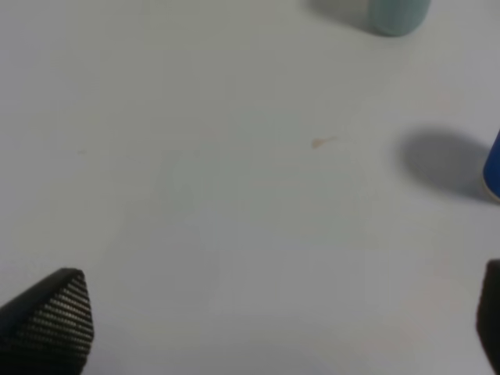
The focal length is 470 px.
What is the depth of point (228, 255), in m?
0.379
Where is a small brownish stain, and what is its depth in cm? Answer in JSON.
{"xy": [318, 142], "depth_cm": 44.3}
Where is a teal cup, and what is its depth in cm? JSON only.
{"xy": [394, 17], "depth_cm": 49.6}
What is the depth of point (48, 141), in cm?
45.9
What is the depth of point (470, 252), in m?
0.374
